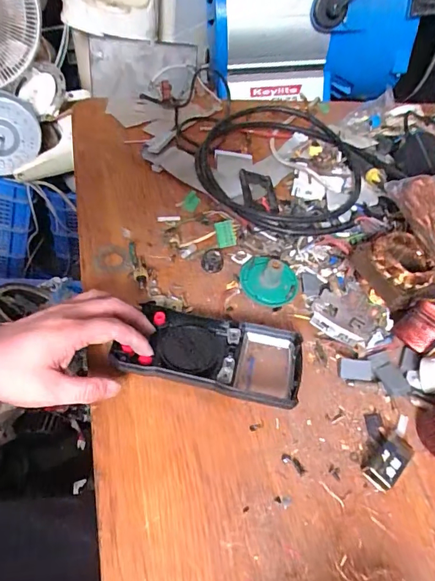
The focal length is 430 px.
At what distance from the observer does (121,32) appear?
933mm

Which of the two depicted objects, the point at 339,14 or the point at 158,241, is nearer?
the point at 158,241

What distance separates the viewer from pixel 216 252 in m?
0.511

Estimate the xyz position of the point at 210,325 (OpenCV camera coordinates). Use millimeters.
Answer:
(-8, 36, 444)

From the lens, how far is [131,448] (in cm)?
37.3

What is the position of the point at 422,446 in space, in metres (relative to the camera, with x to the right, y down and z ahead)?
(0.197, 0.150, 0.409)

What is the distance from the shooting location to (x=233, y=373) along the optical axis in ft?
1.321

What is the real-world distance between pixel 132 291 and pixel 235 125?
0.347 meters

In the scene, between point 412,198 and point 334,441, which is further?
point 412,198

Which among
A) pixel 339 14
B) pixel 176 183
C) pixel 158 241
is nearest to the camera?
pixel 158 241

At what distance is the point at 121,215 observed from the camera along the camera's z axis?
54.2cm

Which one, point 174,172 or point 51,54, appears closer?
point 174,172

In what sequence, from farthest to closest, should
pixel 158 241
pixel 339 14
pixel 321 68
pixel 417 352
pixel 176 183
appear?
pixel 321 68 > pixel 339 14 > pixel 176 183 > pixel 158 241 > pixel 417 352

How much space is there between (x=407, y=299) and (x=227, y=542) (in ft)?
0.977

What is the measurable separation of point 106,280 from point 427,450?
370mm

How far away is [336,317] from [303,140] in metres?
0.322

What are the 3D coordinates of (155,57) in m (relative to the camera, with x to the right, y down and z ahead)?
(-0.138, -0.518, 0.949)

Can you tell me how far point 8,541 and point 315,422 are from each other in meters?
0.350

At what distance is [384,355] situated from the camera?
1.499 ft

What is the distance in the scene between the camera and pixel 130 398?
40.5 cm

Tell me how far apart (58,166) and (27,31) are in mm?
274

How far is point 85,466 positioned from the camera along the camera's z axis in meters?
0.652

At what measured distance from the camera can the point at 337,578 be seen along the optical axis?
0.331 metres
